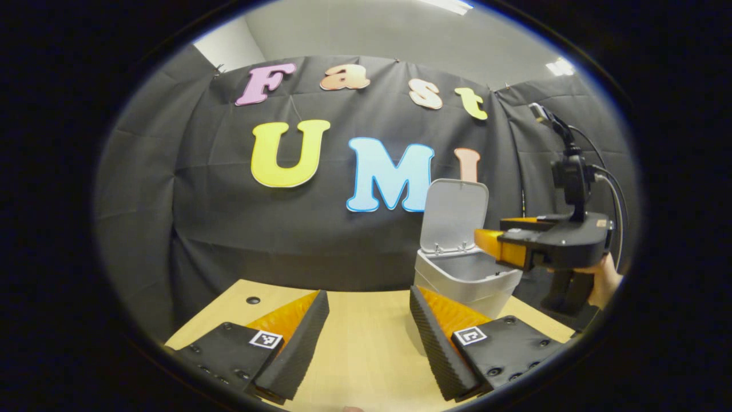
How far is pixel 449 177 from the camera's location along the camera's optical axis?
815 millimetres

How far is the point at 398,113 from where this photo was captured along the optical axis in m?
0.765

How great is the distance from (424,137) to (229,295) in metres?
1.200

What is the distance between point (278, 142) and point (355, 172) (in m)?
0.385

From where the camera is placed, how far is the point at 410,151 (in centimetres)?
76.5

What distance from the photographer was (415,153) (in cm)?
77.0

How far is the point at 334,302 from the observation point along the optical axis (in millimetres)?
623

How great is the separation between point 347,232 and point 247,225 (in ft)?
1.456

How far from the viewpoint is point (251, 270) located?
686mm

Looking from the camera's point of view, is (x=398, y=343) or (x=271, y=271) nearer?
(x=398, y=343)

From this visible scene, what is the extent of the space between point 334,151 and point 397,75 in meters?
0.695

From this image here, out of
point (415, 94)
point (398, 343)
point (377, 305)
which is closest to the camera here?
point (398, 343)

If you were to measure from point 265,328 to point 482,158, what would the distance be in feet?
3.803

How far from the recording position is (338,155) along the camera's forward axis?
725 millimetres

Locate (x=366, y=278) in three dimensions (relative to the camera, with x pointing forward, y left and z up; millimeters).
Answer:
(755, -15, -336)

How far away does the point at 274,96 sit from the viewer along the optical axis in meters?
0.694

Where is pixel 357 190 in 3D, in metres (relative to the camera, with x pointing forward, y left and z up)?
(0.721, 0.023, 0.092)

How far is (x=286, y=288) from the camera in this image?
2.281 ft

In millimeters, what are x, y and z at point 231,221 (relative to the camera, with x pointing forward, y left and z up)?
(667, 587, -51)

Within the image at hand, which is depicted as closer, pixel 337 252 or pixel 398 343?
pixel 398 343

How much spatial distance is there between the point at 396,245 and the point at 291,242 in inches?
17.38

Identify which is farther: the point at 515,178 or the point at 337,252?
the point at 515,178

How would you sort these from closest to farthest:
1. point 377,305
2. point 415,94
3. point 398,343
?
point 398,343
point 377,305
point 415,94
